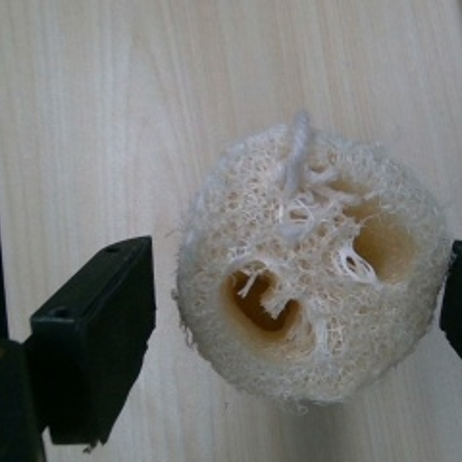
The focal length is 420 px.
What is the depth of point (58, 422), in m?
0.069
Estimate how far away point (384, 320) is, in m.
0.090
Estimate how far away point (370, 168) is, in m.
0.089
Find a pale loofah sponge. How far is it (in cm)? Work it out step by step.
Location: (316, 249)
Edge pixels: (256, 393), (361, 144)
Span in pixels = √((361 - 256)² + (393 - 144)²) = 270 px
Actual span ≈ 5.9 cm
Depth = focal length · actual span / span in pixels = 420 · 5.9 / 270 = 9.2 cm
